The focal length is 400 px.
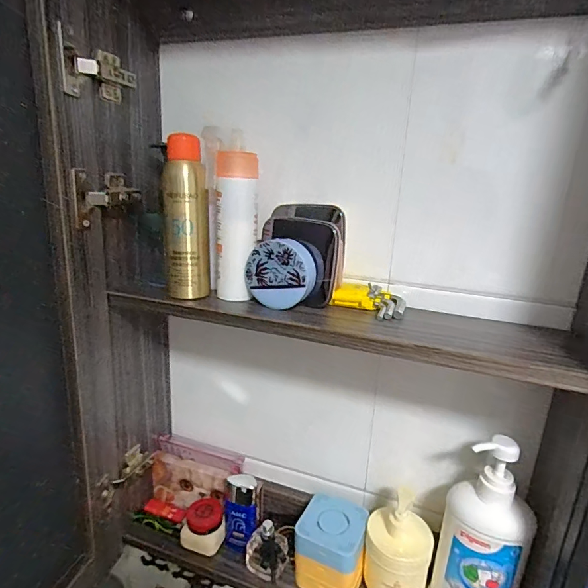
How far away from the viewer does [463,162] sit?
1.384ft

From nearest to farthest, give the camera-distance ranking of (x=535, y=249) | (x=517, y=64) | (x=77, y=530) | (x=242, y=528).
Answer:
1. (x=517, y=64)
2. (x=535, y=249)
3. (x=77, y=530)
4. (x=242, y=528)

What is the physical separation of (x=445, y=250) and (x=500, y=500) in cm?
27.0

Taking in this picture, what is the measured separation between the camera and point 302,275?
41.3 centimetres

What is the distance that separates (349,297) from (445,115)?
0.212 metres

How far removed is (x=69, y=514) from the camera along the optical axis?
17.77 inches

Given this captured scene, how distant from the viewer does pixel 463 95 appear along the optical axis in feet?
1.320

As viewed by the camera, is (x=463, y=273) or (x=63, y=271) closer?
(x=63, y=271)

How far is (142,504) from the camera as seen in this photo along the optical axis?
59.2 centimetres

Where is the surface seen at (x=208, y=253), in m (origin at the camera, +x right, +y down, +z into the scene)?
(-0.099, -0.046, 0.465)

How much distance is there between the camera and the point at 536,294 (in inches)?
16.80

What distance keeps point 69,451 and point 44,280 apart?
0.204 m

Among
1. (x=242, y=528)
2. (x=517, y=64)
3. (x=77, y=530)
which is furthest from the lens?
(x=242, y=528)

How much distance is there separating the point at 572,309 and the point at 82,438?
21.61 inches

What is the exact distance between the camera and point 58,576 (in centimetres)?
44.6

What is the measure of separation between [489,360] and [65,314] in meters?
0.402

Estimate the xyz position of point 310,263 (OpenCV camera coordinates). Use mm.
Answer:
(18, -32, 423)

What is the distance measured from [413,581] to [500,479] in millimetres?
166

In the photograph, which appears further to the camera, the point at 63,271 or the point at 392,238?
the point at 392,238

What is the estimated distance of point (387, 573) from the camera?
0.475 m

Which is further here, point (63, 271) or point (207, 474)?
point (207, 474)

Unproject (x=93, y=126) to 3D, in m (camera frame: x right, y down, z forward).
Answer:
(-0.207, -0.174, 0.417)

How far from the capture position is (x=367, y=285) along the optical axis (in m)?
0.462
